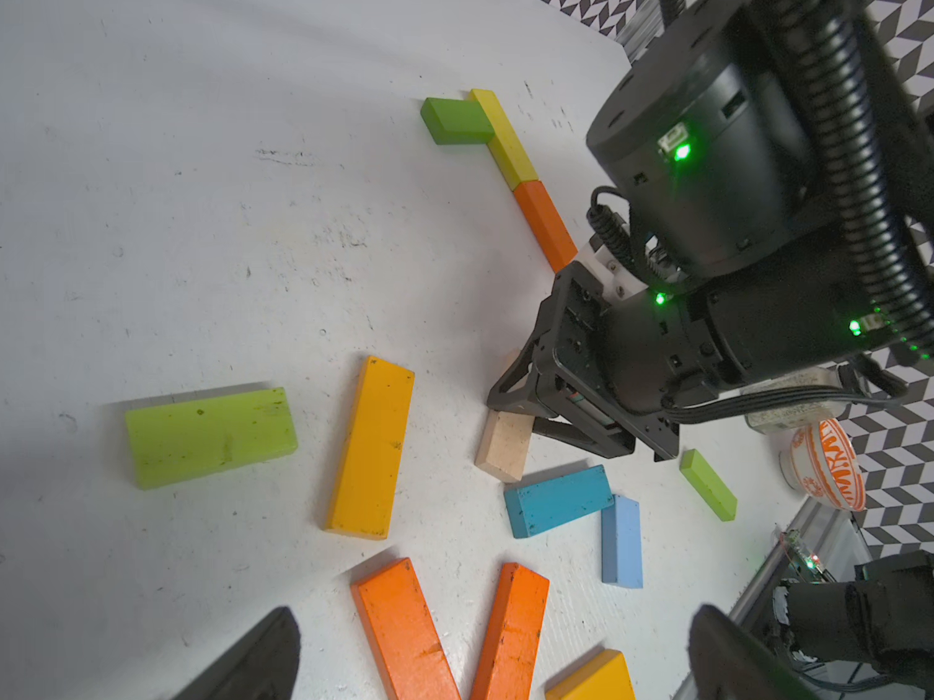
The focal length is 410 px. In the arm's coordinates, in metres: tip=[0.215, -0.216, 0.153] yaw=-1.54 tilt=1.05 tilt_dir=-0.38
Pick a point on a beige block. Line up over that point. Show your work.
Beige block: pixel (500, 459)
Where the gripper would land: (311, 604)
Error right in the picture ≈ 0.104 m
Error up in the picture ≈ 0.077 m
Picture right, in the arm's axes = (cos(yaw), sin(yaw)) = (cos(-1.54), sin(-1.54)) = (0.031, -1.000)
Picture up, in the arm's axes = (-sin(yaw), cos(yaw)) = (1.000, 0.031)
Move = error right × picture right + error up × picture up = 0.104 × (0.031, -1.000) + 0.077 × (1.000, 0.031) = (0.080, -0.102) m
Target = tip + move = (0.215, -0.216) + (0.080, -0.102) = (0.295, -0.318) m
Length of the move = √(0.080² + (-0.102)²) = 0.130 m
Lined up to begin with (within 0.02 m)? 0.130 ≥ 0.02, so no
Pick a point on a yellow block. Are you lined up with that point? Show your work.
Yellow block: pixel (364, 493)
Where the gripper would land: (311, 604)
Error right in the picture ≈ 0.014 m
Error up in the picture ≈ 0.047 m
Picture right, in the arm's axes = (cos(yaw), sin(yaw)) = (cos(-1.54), sin(-1.54)) = (0.031, -1.000)
Picture up, in the arm's axes = (-sin(yaw), cos(yaw)) = (1.000, 0.031)
Move = error right × picture right + error up × picture up = 0.014 × (0.031, -1.000) + 0.047 × (1.000, 0.031) = (0.047, -0.013) m
Target = tip + move = (0.215, -0.216) + (0.047, -0.013) = (0.262, -0.229) m
Length of the move = √(0.047² + (-0.013)²) = 0.049 m
Lined up (within 0.02 m)? 0.049 ≥ 0.02, so no
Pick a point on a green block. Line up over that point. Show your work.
Green block: pixel (202, 437)
Where the gripper would land: (311, 604)
Error right in the picture ≈ -0.060 m
Error up in the picture ≈ 0.061 m
Picture right, in the arm's axes = (cos(yaw), sin(yaw)) = (cos(-1.54), sin(-1.54)) = (0.031, -1.000)
Picture up, in the arm's axes = (-sin(yaw), cos(yaw)) = (1.000, 0.031)
Move = error right × picture right + error up × picture up = -0.060 × (0.031, -1.000) + 0.061 × (1.000, 0.031) = (0.059, 0.062) m
Target = tip + move = (0.215, -0.216) + (0.059, 0.062) = (0.274, -0.154) m
Length of the move = √(0.059² + 0.062²) = 0.086 m
Lined up to begin with (within 0.02 m)? 0.086 ≥ 0.02, so no
